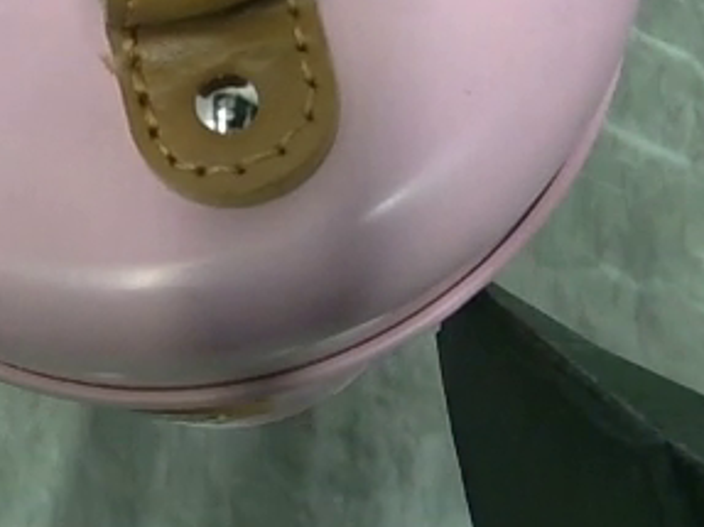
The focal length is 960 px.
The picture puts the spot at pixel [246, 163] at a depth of 7.7 centimeters.
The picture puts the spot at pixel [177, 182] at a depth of 7.7 centimeters.
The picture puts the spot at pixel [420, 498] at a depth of 24.4 centimeters.
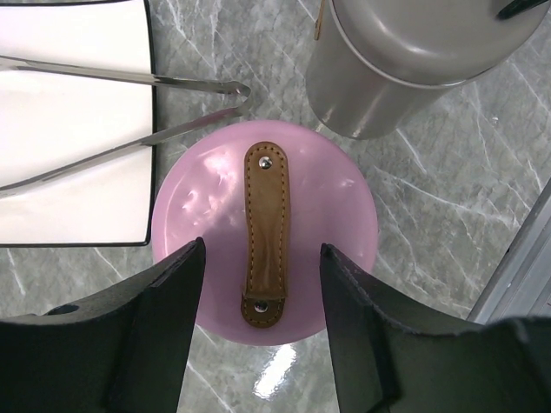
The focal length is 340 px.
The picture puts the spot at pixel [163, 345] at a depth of 9.7 centimeters.
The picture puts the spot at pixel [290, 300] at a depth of 14.9 centimeters.
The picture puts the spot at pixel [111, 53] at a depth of 29.8 centimeters.
